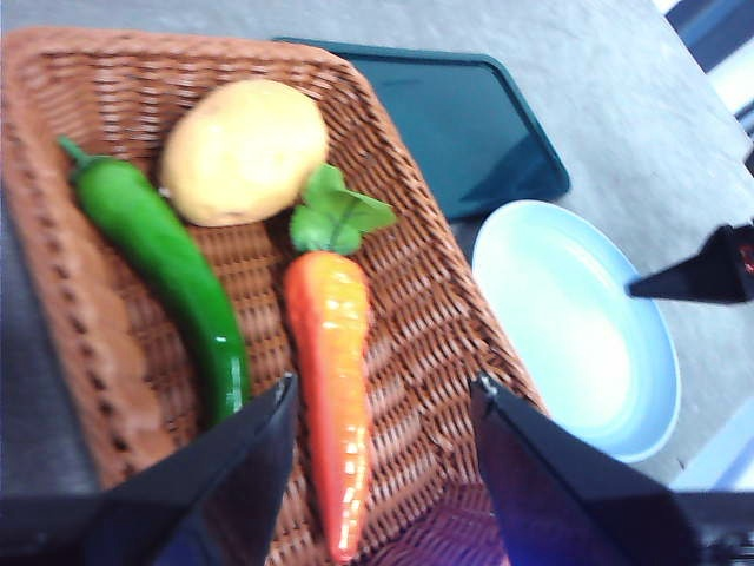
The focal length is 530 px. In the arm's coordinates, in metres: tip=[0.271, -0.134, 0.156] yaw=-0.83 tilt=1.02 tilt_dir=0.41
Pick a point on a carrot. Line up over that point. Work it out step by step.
Carrot: pixel (325, 285)
Going straight down, the gripper lands at: (232, 504)
Offset right in the image ≈ 0.017 m
Offset up in the image ≈ 0.091 m
Image right, in the arm's axes = (cos(yaw), sin(yaw)) = (cos(-0.83), sin(-0.83)) = (0.675, -0.738)
Image up, in the arm's axes = (-sin(yaw), cos(yaw)) = (0.738, 0.675)
Move = offset right × image right + offset up × image up = 0.017 × (0.675, -0.738) + 0.091 × (0.738, 0.675) = (0.079, 0.049) m
Target = tip + move = (0.271, -0.134) + (0.079, 0.049) = (0.350, -0.085) m
Distance to move = √(0.079² + 0.049²) = 0.093 m
Lined up to begin with (within 0.02 m)? 0.093 ≥ 0.02, so no
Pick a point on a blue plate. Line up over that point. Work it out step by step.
Blue plate: pixel (595, 348)
Going straight down, the gripper lands at: (232, 504)
Offset right in the image ≈ 0.267 m
Offset up in the image ≈ 0.141 m
Image right, in the arm's axes = (cos(yaw), sin(yaw)) = (cos(-0.83), sin(-0.83)) = (0.675, -0.738)
Image up, in the arm's axes = (-sin(yaw), cos(yaw)) = (0.738, 0.675)
Move = offset right × image right + offset up × image up = 0.267 × (0.675, -0.738) + 0.141 × (0.738, 0.675) = (0.284, -0.102) m
Target = tip + move = (0.271, -0.134) + (0.284, -0.102) = (0.555, -0.236) m
Distance to move = √(0.284² + (-0.102)²) = 0.302 m
Lined up to begin with (within 0.02 m)? 0.302 ≥ 0.02, so no
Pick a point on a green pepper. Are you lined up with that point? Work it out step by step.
Green pepper: pixel (116, 195)
Going straight down, the gripper lands at: (232, 504)
Offset right in the image ≈ -0.081 m
Offset up in the image ≈ 0.111 m
Image right, in the arm's axes = (cos(yaw), sin(yaw)) = (cos(-0.83), sin(-0.83)) = (0.675, -0.738)
Image up, in the arm's axes = (-sin(yaw), cos(yaw)) = (0.738, 0.675)
Move = offset right × image right + offset up × image up = -0.081 × (0.675, -0.738) + 0.111 × (0.738, 0.675) = (0.027, 0.135) m
Target = tip + move = (0.271, -0.134) + (0.027, 0.135) = (0.298, 0.001) m
Distance to move = √(0.027² + 0.135²) = 0.138 m
Lined up (within 0.02 m)? 0.138 ≥ 0.02, so no
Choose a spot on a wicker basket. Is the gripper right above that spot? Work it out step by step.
Wicker basket: pixel (111, 89)
Going straight down, the gripper lands at: (232, 504)
Offset right in the image ≈ -0.098 m
Offset up in the image ≈ 0.170 m
Image right, in the arm's axes = (cos(yaw), sin(yaw)) = (cos(-0.83), sin(-0.83)) = (0.675, -0.738)
Image up, in the arm's axes = (-sin(yaw), cos(yaw)) = (0.738, 0.675)
Move = offset right × image right + offset up × image up = -0.098 × (0.675, -0.738) + 0.170 × (0.738, 0.675) = (0.059, 0.187) m
Target = tip + move = (0.271, -0.134) + (0.059, 0.187) = (0.330, 0.053) m
Distance to move = √(0.059² + 0.187²) = 0.196 m
Lined up (within 0.02 m)? 0.196 ≥ 0.02, so no
